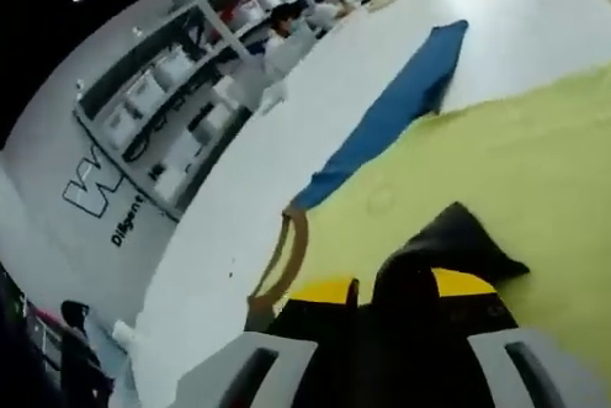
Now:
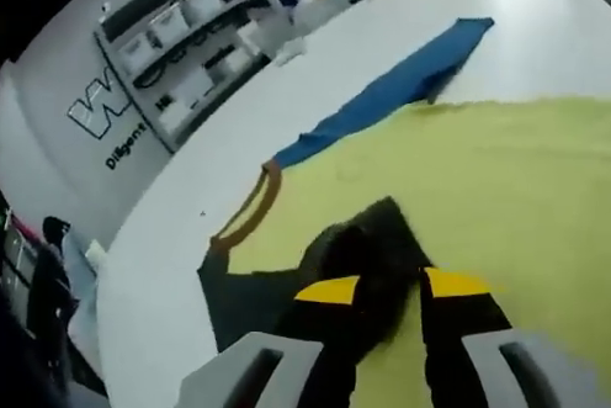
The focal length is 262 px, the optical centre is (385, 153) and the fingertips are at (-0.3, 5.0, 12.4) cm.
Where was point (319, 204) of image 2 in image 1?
[359, 239]
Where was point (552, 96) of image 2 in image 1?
[547, 78]
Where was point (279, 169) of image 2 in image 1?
[301, 213]
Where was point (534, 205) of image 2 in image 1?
[567, 183]
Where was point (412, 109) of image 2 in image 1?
[420, 124]
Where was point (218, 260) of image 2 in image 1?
[264, 319]
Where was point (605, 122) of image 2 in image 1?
[603, 89]
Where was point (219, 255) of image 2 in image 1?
[264, 314]
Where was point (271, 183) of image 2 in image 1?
[297, 228]
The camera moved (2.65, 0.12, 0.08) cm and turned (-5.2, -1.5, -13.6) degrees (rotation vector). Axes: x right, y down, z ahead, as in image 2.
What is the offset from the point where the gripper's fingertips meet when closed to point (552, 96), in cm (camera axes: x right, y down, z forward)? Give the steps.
In image 1: (547, 78)
Lens distortion: too large to triangulate
Depth by eye ≈ 22.2 cm
Right of the camera ≈ 16.9 cm
Down from the camera ≈ -5.7 cm
Offset = (right, down, depth) - fingertips = (16.9, -5.7, 22.2) - (-0.3, 5.0, 12.4) = (17.2, -10.7, 9.8) cm
Between the fingers? no
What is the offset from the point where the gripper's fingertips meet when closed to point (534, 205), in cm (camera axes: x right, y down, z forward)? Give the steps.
In image 1: (567, 183)
Lens distortion: too large to triangulate
Depth by eye ≈ 15.4 cm
Right of the camera ≈ 10.0 cm
Down from the camera ≈ 3.5 cm
Offset = (right, down, depth) - fingertips = (10.0, 3.5, 15.4) - (-0.3, 5.0, 12.4) = (10.3, -1.5, 3.0) cm
Between the fingers? no
